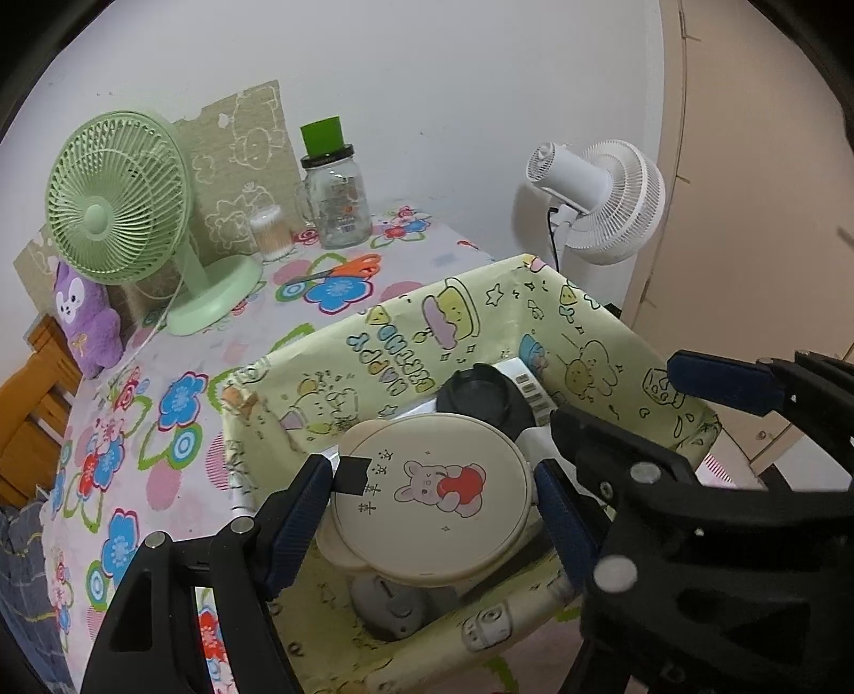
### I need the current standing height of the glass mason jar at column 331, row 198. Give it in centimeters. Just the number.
12.7

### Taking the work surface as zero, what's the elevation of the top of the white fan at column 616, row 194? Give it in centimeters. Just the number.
9.1

